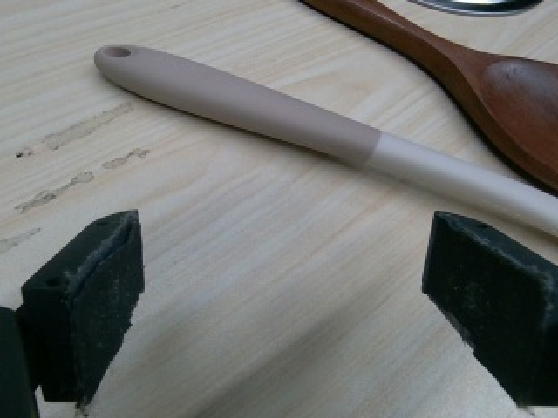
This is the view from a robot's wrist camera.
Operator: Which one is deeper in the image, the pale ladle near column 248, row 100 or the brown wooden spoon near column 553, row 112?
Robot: The brown wooden spoon.
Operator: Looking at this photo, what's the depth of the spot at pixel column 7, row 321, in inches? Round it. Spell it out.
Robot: Two inches.
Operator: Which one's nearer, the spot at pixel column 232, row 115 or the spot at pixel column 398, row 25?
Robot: The spot at pixel column 232, row 115.
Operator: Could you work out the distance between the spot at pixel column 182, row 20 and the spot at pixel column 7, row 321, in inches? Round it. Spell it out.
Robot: Seven inches.
